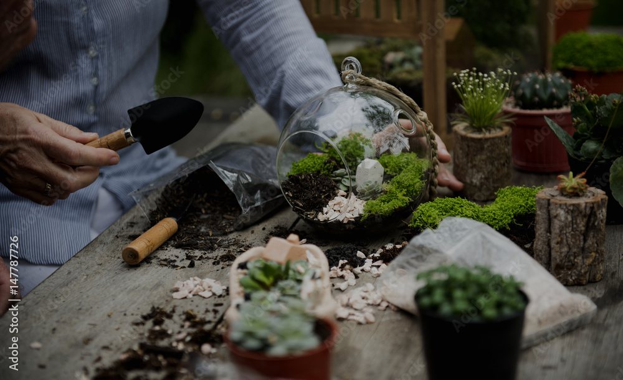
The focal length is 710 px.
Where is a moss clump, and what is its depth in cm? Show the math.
Location: (471, 210)
Endpoints: (412, 218), (534, 201)
Size in pixels = sqrt((534 - 412)^2 + (218 - 201)^2) = 123 px
True size ≈ 13.5 cm
Distance from the camera = focal length * true size / size in pixels = 710 * 13.5 / 123 = 77.9 cm
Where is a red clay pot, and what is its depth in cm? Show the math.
Location: (289, 363)
Endpoints: (237, 365), (330, 353)
Size in pixels = sqrt((330 - 237)^2 + (365 - 353)^2) = 94 px
True size ≈ 7.3 cm
Distance from the camera = focal length * true size / size in pixels = 710 * 7.3 / 94 = 55.1 cm
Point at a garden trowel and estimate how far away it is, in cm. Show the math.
Location: (155, 124)
Endpoints: (88, 145), (202, 106)
Size in pixels = sqrt((202 - 88)^2 + (145 - 106)^2) = 120 px
True size ≈ 13.1 cm
Distance from the camera = focal length * true size / size in pixels = 710 * 13.1 / 120 = 77.5 cm
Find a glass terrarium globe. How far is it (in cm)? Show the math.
Location: (354, 159)
Endpoints: (279, 143), (430, 174)
Size in pixels = sqrt((430 - 279)^2 + (174 - 143)^2) = 154 px
True size ≈ 16.9 cm
Distance from the camera = focal length * true size / size in pixels = 710 * 16.9 / 154 = 77.9 cm
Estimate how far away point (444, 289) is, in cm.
57.1
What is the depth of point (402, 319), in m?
0.661
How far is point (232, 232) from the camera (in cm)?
84.9
